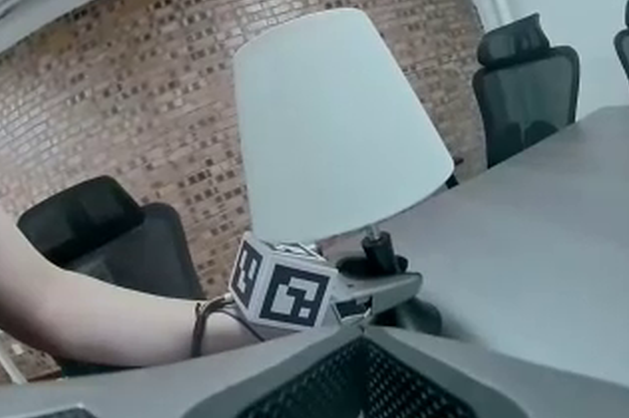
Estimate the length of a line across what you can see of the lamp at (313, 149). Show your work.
True span ≈ 16.2 cm
Endpoints: (243, 160), (436, 132)
Span in pixels = √((436 - 243)² + (160 - 132)²) = 195 px
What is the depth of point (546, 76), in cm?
102.2
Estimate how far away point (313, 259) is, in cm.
27.1
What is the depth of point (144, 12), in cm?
152.1
